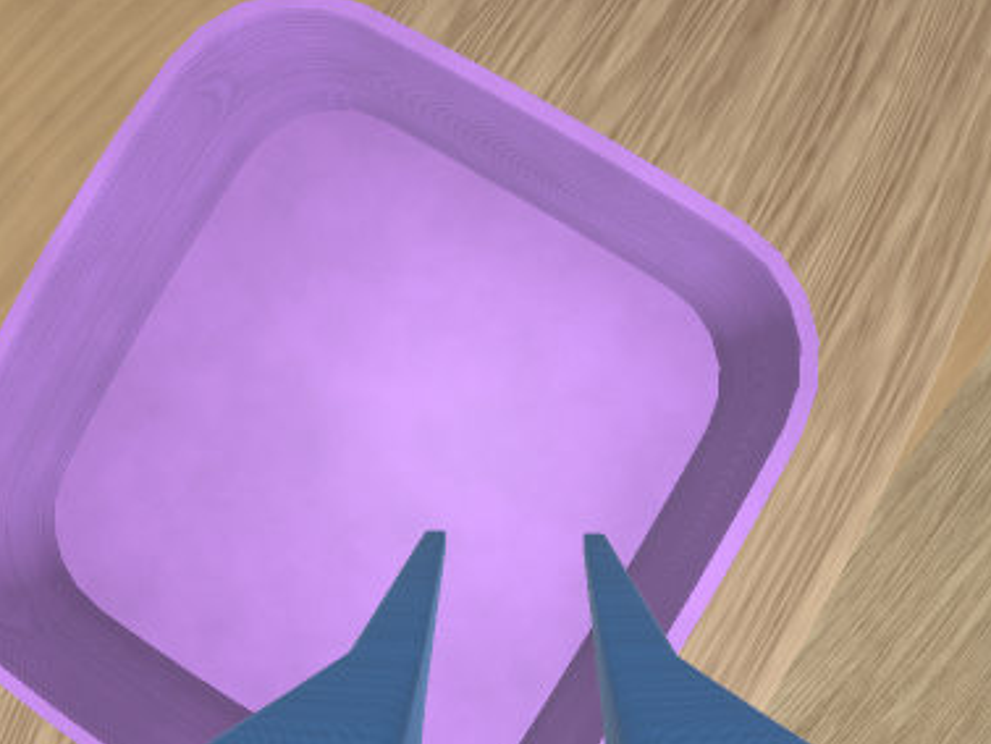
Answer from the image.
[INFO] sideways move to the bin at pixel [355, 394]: 5.8 centimetres to the left.
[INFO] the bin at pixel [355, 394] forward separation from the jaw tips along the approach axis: 13.0 centimetres.
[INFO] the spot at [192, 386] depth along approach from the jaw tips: 12.8 centimetres.
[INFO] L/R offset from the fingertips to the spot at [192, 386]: 12.0 centimetres to the left.
